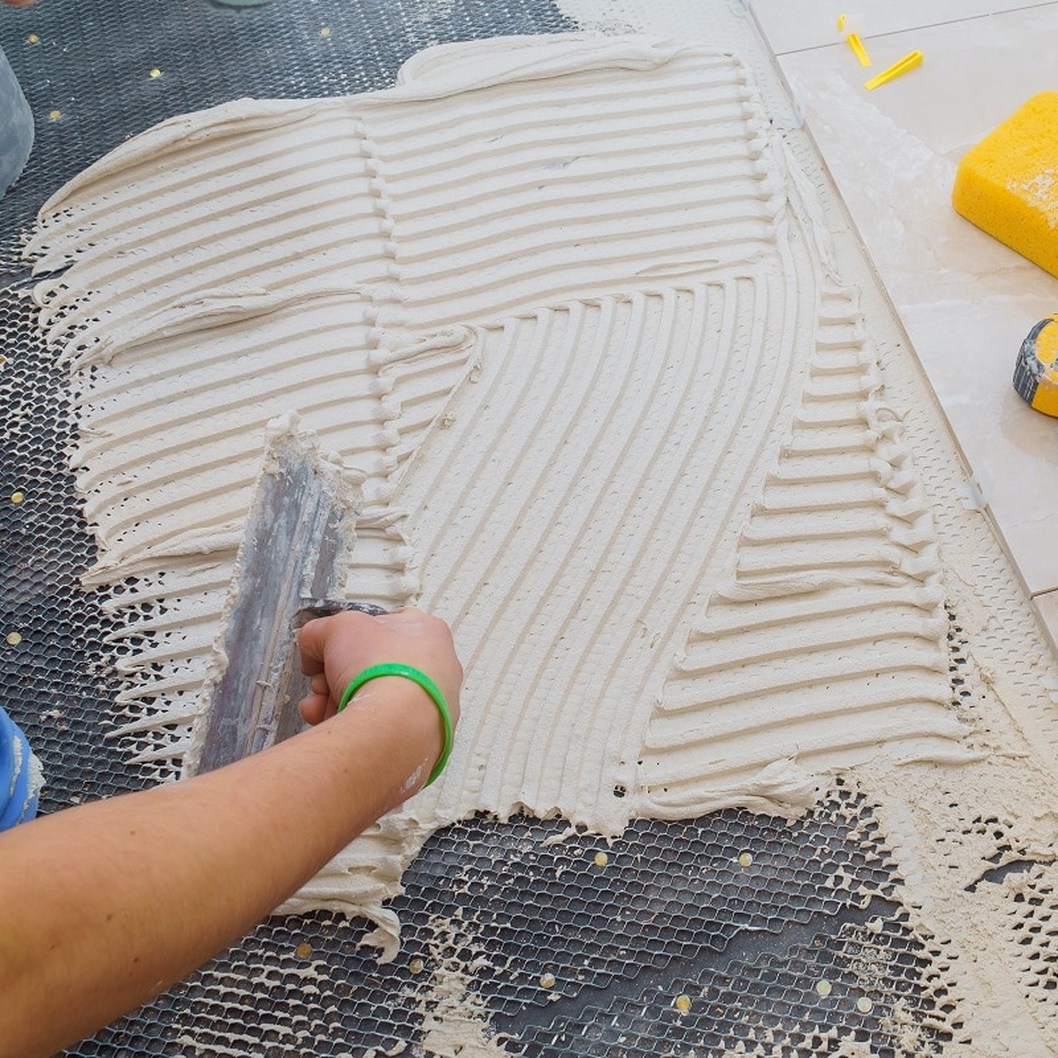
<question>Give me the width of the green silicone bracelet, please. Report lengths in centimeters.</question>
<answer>6.1 centimetres</answer>
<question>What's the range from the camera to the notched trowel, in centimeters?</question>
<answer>102.8 centimetres</answer>
